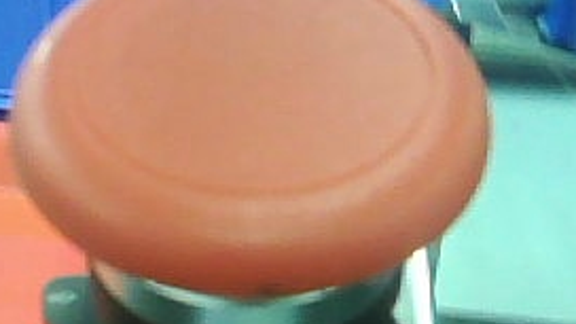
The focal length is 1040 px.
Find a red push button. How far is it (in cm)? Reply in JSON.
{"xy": [242, 121], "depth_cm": 8.6}
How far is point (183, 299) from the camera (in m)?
0.086
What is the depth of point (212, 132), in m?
0.086
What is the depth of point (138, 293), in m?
0.089
